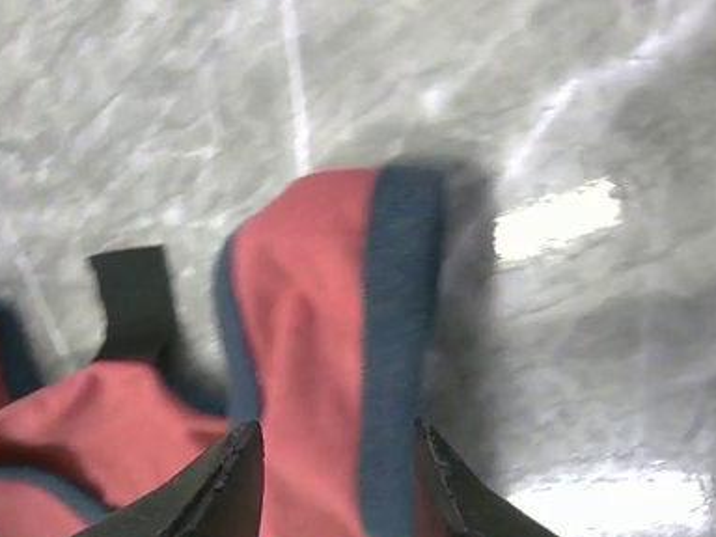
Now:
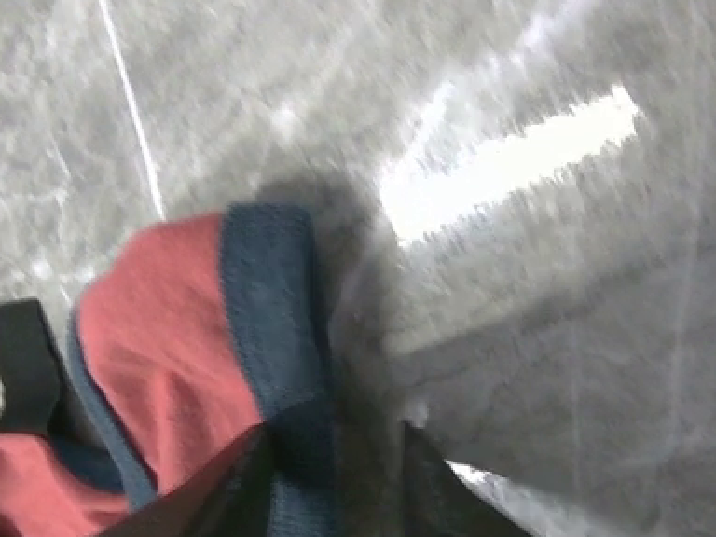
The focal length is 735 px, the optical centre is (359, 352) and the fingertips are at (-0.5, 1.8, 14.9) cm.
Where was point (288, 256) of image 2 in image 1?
[421, 206]
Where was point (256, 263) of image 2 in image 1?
[395, 210]
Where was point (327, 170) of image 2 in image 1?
[462, 140]
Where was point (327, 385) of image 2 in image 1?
[429, 319]
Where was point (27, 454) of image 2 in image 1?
[127, 381]
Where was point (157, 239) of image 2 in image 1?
[313, 185]
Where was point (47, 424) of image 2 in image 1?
[157, 352]
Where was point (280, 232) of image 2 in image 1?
[418, 186]
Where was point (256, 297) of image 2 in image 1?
[389, 237]
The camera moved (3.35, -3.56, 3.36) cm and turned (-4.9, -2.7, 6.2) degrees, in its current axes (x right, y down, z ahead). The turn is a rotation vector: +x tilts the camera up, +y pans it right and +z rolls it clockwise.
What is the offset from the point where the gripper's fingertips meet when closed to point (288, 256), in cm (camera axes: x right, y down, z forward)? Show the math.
Match in image 1: (421, 206)
Lens distortion: small
With the camera's turn undone = (421, 206) rotated by (4.9, 2.7, -6.2) degrees = (438, 131)
Disparity in x = 438 - 288 = 150 px
Pixels from centre = 438 - 359 = 79 px
Depth = (focal length * move right - pixels from centre * move ahead) / disparity = (735 * 3.35 - 79 * 3.36) / 150 = (2462.25 - 265.44) / 150 = 2196.81 / 150 = 14.6 cm
Right of the camera = (x - centre x) * depth / focal length = (288 - 359) * 14.6 / 735 = -1.4 cm
Down from the camera = (y - centre y) * depth / focal length = (256 - 352) * 14.6 / 735 = -1.9 cm
Offset = (right, down, depth) - fingertips = (-1.4, -1.9, 14.6) - (-0.5, 1.8, 14.9) = (-0.9, -3.7, -0.3) cm
Is that point where the fingertips would close? no
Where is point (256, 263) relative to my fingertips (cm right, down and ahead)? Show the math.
Match in image 1: (395, 210)
Lens distortion: small
With the camera's turn undone = (395, 210) rotated by (4.9, 2.7, -6.2) degrees = (411, 138)
Disparity in x = 411 - 256 = 155 px
Pixels from centre = 411 - 359 = 52 px
Depth = (focal length * move right - pixels from centre * move ahead) / disparity = (735 * 3.35 - 52 * 3.36) / 155 = (2462.25 - 174.72) / 155 = 2287.53 / 155 = 14.8 cm
Right of the camera = (x - centre x) * depth / focal length = (256 - 359) * 14.8 / 735 = -2.1 cm
Down from the camera = (y - centre y) * depth / focal length = (263 - 352) * 14.8 / 735 = -1.8 cm
Offset = (right, down, depth) - fingertips = (-2.1, -1.8, 14.8) - (-0.5, 1.8, 14.9) = (-1.6, -3.6, -0.1) cm
Is that point where the fingertips would close? no
